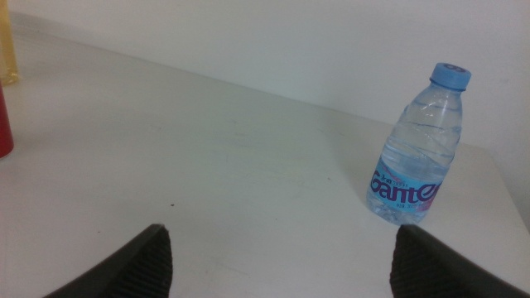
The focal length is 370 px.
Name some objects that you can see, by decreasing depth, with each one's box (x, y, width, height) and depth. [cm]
- yellow bottle: [0, 0, 18, 85], 52.6 cm
- red cylindrical object: [0, 87, 14, 71], 38.8 cm
- clear plastic water bottle: [366, 63, 105, 162], 35.2 cm

